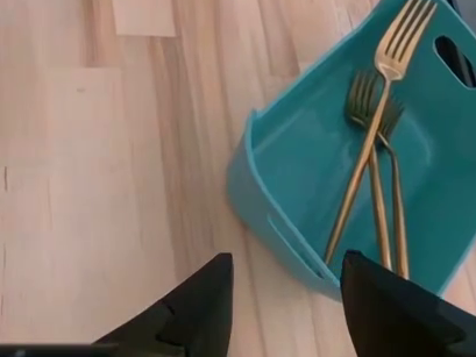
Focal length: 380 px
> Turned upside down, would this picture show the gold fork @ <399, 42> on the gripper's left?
yes
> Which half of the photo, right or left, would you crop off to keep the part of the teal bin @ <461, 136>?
left
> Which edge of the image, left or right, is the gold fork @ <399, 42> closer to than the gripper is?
right
